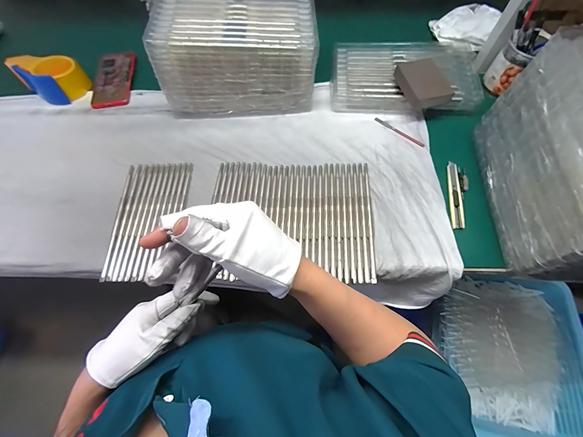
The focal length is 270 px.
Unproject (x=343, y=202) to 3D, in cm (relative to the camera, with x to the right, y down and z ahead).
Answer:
(8.8, -2.8, 46.3)

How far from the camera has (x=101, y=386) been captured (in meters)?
0.276

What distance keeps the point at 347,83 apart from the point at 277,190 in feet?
0.886

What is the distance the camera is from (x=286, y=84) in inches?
19.73

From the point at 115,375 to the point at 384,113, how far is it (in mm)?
579

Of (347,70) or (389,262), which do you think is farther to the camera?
(347,70)

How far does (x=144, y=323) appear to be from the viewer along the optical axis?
28.2 cm

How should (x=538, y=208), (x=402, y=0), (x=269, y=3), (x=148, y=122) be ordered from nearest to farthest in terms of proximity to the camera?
1. (x=538, y=208)
2. (x=269, y=3)
3. (x=148, y=122)
4. (x=402, y=0)

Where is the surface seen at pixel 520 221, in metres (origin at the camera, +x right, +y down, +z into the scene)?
(0.316, 0.004, 0.379)

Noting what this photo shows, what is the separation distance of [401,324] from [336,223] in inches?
7.76

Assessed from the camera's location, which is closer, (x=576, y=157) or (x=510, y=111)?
(x=576, y=157)

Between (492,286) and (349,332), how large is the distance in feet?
2.055

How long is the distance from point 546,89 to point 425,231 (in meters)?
0.233

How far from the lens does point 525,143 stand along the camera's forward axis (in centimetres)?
37.9

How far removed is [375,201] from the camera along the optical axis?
1.515 ft

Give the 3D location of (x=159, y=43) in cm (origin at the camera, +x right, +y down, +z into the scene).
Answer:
(-21.0, -27.9, 43.6)

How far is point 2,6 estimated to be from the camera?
833 mm

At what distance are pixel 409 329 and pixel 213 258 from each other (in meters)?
0.210

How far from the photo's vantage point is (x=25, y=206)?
471 mm

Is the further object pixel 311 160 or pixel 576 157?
pixel 311 160

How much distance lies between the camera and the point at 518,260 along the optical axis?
381 mm

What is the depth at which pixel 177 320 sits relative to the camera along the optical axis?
0.288m

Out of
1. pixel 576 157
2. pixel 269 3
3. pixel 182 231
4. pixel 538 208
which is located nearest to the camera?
pixel 182 231
